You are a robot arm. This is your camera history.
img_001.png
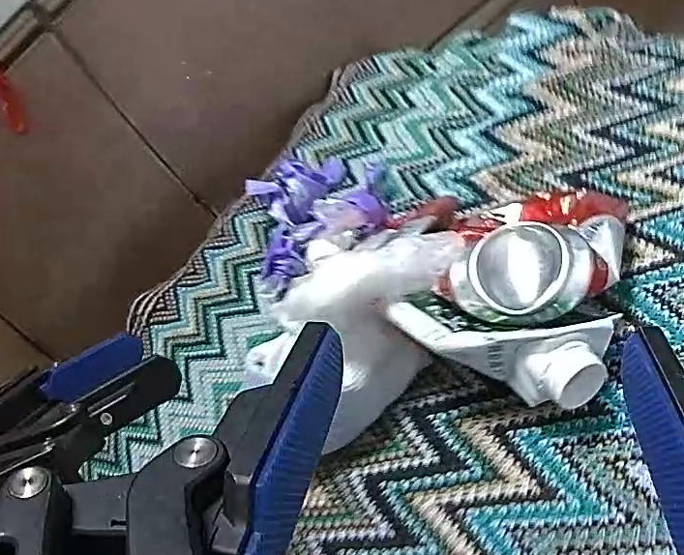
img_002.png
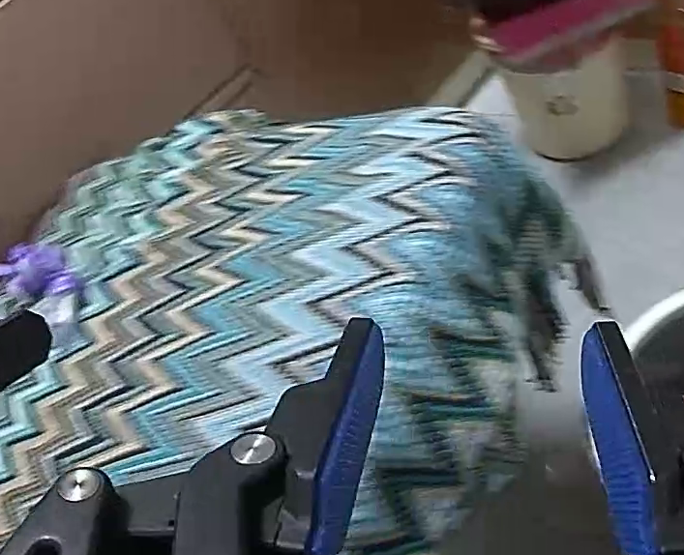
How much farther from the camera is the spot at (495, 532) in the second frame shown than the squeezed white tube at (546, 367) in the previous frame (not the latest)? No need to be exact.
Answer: 43 cm
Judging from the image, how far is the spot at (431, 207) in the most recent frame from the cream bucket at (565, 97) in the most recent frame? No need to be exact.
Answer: 70 cm
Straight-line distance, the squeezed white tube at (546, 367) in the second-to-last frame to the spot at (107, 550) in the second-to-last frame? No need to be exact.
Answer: 19 cm
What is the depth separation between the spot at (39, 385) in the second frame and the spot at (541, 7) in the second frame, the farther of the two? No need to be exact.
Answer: 43 cm
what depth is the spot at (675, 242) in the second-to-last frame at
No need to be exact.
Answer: 27 cm
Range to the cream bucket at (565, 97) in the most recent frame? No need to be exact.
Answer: 93 cm
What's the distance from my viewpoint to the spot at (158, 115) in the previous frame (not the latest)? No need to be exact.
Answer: 59 cm
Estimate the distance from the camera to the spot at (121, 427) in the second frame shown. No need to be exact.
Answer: 37 cm
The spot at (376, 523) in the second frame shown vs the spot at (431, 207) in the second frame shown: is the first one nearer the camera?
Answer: yes
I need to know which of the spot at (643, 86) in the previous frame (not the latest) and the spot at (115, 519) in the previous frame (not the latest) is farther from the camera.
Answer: the spot at (643, 86) in the previous frame (not the latest)
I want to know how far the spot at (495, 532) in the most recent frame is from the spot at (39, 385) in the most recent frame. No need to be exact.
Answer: 52 cm
